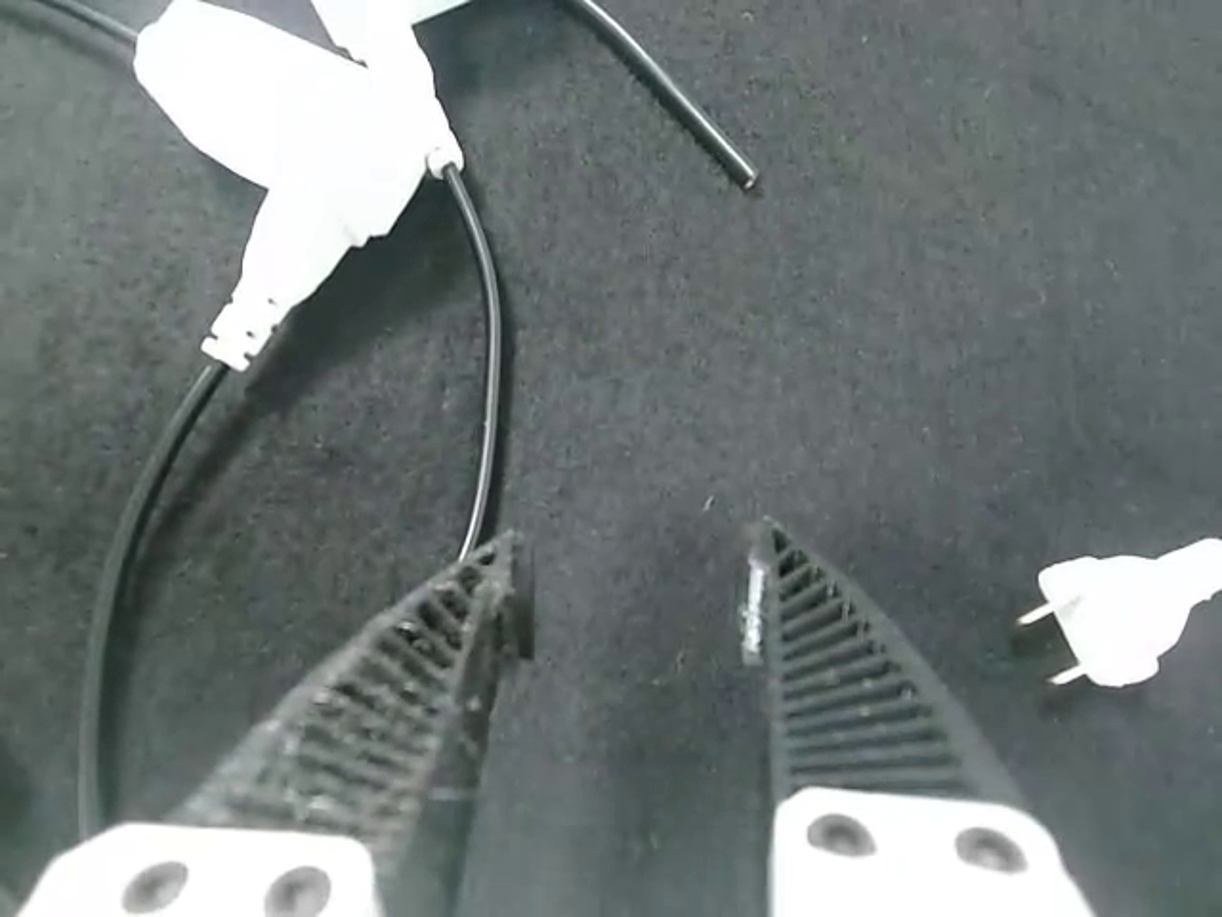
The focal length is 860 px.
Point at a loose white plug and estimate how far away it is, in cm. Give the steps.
Pixel: (1121, 610)
Edges: (1115, 556), (1133, 683)
Span in pixels = sqrt((1133 - 1115)^2 + (683 - 556)^2) = 128 px
Actual span ≈ 2.3 cm
Distance from the camera = focal length * actual span / span in pixels = 860 * 2.3 / 128 = 15.5 cm
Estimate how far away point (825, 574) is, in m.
0.117
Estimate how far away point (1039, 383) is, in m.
0.178
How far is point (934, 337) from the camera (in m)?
0.180
